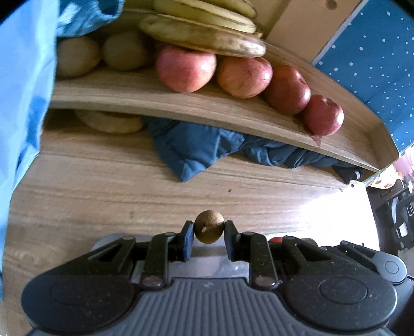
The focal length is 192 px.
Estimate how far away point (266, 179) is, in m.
0.277
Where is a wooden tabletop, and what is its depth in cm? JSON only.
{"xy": [103, 186], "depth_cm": 19.4}
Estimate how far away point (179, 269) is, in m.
0.182
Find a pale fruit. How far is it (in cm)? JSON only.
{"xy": [109, 121], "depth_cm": 20.4}
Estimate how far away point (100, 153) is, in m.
0.208
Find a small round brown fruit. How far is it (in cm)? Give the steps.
Position in the image: (208, 226)
Edge pixels: (209, 210), (209, 244)
Apparent span = 244 − 210 = 34 px
True span ≈ 2.7 cm
Depth = focal length × true span / apparent span = 192 × 2.7 / 34 = 15.2 cm
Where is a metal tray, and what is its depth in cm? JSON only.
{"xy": [207, 261], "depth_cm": 19.5}
